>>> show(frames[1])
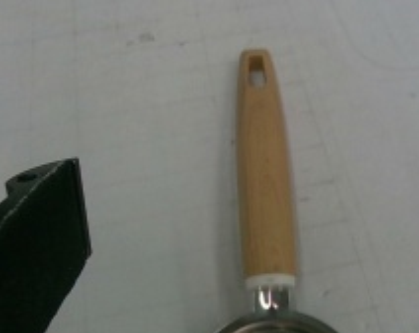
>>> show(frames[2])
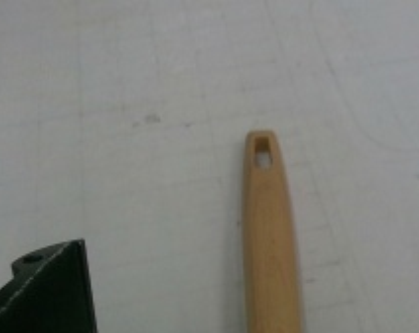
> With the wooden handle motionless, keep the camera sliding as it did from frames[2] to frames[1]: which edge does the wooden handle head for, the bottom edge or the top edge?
the top edge
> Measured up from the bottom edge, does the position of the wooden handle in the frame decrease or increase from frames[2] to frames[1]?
increase
